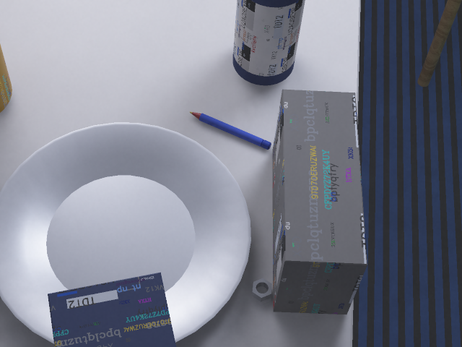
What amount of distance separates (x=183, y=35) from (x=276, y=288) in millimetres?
307

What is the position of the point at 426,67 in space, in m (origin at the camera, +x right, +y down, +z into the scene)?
(0.456, -0.246, 1.988)

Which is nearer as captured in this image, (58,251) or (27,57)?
(58,251)

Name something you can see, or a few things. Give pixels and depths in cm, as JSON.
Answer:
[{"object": "box", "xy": [317, 204], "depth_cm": 66.9}, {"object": "pen", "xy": [232, 130], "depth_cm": 81.2}]

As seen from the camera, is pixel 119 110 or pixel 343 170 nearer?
pixel 343 170

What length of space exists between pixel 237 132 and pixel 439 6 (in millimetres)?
1524

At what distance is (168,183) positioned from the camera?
2.557 ft

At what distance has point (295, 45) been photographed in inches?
32.49

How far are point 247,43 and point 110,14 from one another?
170 mm

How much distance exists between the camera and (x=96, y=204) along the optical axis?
76.6 cm

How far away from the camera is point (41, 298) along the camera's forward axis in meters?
0.707

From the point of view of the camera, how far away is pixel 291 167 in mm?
686

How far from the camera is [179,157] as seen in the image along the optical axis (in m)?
0.785

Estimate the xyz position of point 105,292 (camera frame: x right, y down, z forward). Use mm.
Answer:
(-75, 71, 514)

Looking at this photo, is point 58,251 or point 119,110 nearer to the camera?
point 58,251

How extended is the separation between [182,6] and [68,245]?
300 millimetres

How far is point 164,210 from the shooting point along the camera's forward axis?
76.6 centimetres

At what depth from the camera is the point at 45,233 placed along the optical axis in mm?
747
